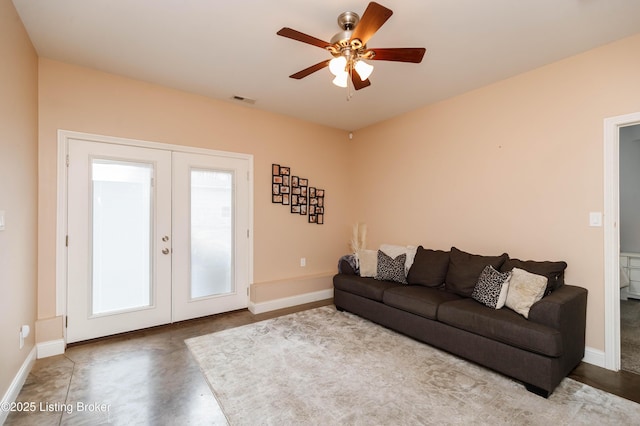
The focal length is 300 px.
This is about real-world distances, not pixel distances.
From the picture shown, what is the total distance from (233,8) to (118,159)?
207cm

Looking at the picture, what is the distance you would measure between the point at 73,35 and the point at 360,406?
3.69m

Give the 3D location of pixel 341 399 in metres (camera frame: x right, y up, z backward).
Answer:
(0.15, -1.32, -2.10)

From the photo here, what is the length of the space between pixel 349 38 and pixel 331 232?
11.1 ft

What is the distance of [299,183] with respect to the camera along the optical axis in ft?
15.1

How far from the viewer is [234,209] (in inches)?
157

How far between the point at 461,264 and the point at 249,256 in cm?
266

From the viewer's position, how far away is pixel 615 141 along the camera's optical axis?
255 cm

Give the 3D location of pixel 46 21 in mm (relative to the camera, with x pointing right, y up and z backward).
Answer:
(-2131, 1492, -2316)

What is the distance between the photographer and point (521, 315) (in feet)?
7.88

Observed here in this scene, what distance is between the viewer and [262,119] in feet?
14.0

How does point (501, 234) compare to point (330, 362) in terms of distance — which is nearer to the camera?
point (330, 362)

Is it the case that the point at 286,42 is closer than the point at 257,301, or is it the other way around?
the point at 286,42

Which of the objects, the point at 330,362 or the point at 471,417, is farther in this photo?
the point at 330,362

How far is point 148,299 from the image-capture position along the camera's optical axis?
3398 mm

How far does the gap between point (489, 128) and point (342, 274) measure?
8.25ft

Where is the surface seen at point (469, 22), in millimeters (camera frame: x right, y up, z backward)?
(1150, 1465, -2287)

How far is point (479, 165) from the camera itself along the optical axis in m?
3.46

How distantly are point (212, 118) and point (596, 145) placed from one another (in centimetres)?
407

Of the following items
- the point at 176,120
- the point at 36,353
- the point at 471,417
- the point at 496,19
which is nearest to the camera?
the point at 471,417

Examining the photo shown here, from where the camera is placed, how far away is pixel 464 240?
360 centimetres

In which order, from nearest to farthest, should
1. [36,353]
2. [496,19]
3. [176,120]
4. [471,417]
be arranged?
[471,417] < [496,19] < [36,353] < [176,120]

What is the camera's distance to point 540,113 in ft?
9.71
